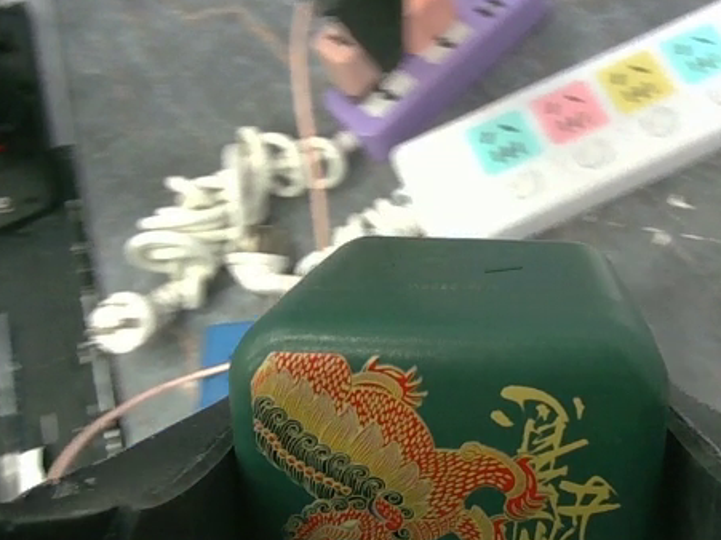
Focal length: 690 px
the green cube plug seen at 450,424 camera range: 3 inches
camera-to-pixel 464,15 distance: 17 inches
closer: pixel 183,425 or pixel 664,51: pixel 183,425
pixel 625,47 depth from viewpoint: 15 inches
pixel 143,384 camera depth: 17 inches
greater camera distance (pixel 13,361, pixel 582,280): pixel 13,361
